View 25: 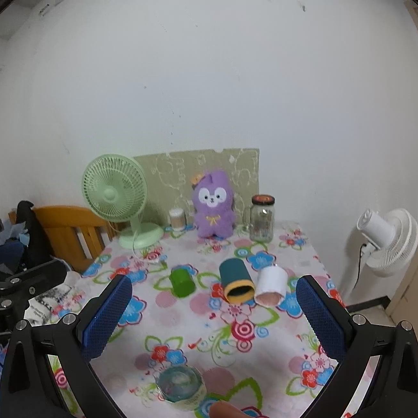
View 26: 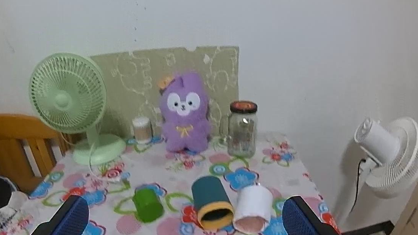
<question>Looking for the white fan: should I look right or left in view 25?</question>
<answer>right</answer>
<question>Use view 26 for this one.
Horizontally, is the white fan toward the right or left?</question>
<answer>right</answer>
